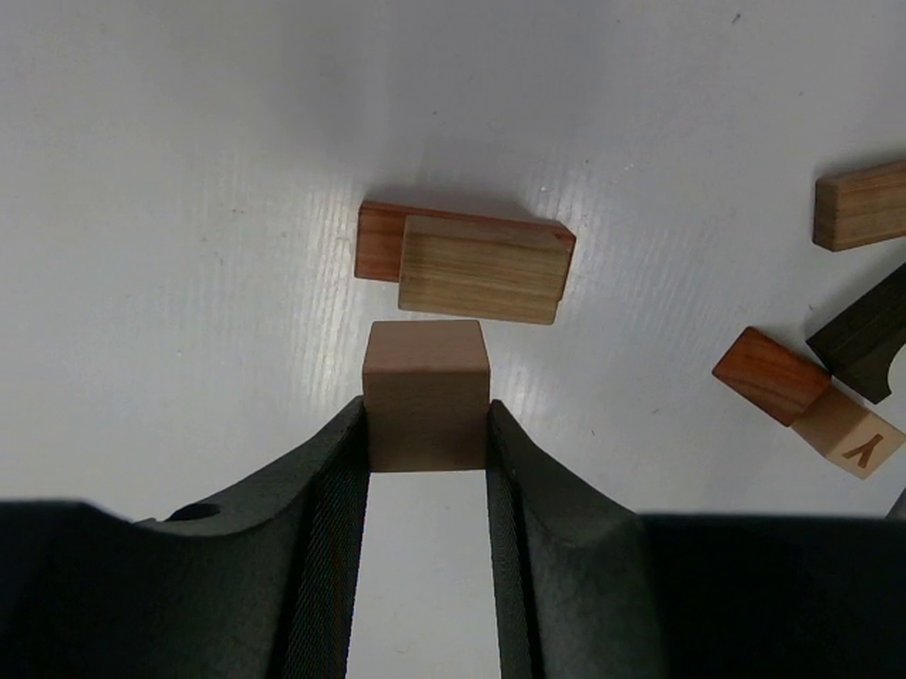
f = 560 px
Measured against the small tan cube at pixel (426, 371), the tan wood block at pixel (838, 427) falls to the right in the image.
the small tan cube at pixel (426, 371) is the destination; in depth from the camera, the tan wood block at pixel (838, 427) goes closer
